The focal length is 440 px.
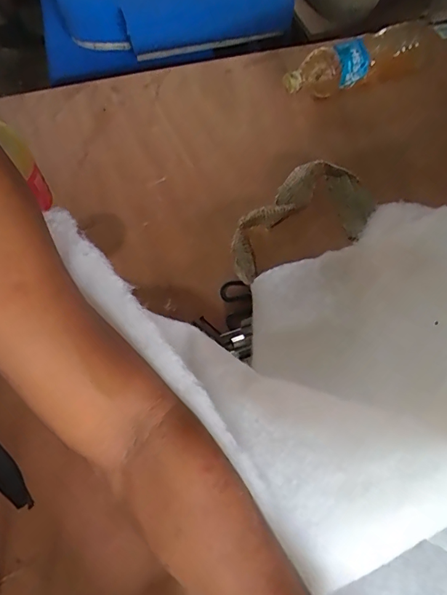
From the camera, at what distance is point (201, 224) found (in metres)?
0.654

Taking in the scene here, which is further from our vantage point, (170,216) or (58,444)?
(170,216)

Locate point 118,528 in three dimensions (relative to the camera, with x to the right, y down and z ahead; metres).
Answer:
(-0.110, 0.244, 0.460)

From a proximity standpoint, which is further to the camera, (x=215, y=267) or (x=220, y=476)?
(x=215, y=267)

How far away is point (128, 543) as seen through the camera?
45.4 cm

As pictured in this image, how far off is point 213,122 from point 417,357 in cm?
56.0

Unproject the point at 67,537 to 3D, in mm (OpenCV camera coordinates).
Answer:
(-164, 253, 460)

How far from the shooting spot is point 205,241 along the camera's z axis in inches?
25.27

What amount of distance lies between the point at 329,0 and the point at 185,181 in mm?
685

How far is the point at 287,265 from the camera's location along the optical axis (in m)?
0.505

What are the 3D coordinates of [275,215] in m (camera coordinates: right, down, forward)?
(0.078, -0.123, 0.656)

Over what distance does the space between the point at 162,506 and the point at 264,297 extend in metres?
0.254

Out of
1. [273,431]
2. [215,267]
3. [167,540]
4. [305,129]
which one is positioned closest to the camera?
[167,540]

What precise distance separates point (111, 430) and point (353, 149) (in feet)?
2.328

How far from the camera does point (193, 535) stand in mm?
299

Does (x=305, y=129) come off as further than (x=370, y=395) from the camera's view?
Yes

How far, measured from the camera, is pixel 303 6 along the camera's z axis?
108.5 cm

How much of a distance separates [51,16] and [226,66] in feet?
1.671

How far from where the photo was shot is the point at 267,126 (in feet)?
2.452

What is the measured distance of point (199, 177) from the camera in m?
0.710

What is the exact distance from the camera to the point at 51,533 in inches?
18.28

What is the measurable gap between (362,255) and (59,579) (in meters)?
0.476

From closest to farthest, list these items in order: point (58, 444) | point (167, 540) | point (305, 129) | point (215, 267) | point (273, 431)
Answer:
point (167, 540)
point (273, 431)
point (58, 444)
point (215, 267)
point (305, 129)
